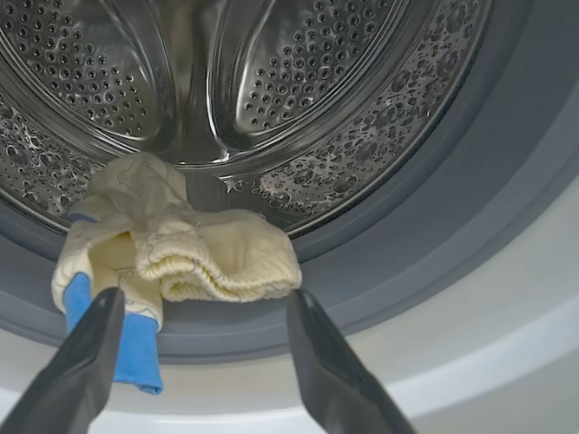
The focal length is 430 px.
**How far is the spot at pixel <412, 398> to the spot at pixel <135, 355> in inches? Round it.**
Approx. 7 in.

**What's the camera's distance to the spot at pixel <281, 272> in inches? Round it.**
Approx. 10 in.

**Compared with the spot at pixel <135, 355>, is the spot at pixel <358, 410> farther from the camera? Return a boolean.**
False

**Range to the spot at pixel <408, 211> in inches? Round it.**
Approx. 9 in.

